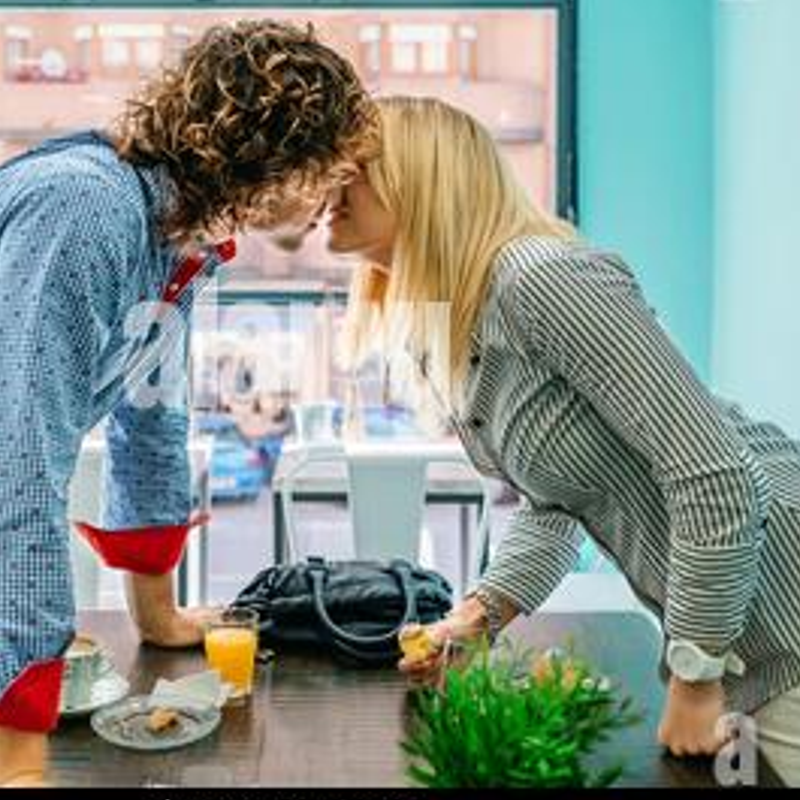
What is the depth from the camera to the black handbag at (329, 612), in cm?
129.0
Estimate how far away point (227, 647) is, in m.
1.165
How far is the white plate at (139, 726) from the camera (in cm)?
102.5
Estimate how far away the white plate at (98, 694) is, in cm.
111.3
